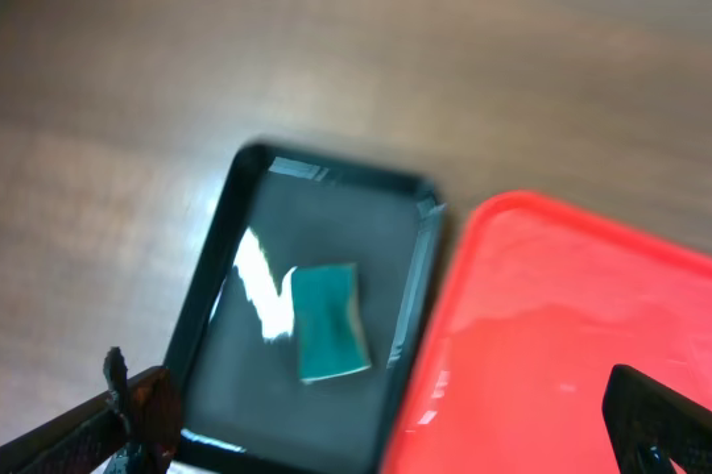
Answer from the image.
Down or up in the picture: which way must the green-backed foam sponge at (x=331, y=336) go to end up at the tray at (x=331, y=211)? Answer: up
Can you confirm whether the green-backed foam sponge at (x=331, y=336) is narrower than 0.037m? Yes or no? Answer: no
